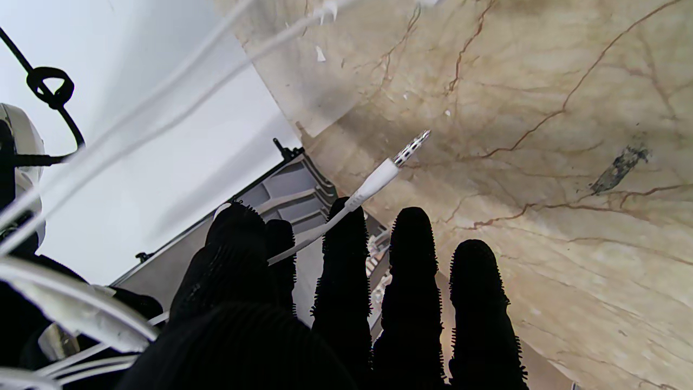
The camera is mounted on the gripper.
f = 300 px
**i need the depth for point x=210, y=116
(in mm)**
about 1403 mm

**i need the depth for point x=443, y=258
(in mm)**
about 470 mm

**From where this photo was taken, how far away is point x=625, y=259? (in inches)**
about 7.0 in

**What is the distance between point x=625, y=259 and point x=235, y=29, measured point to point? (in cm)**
about 72.2 cm

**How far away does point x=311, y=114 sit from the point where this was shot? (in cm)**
about 56.4 cm

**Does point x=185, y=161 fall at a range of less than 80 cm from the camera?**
no

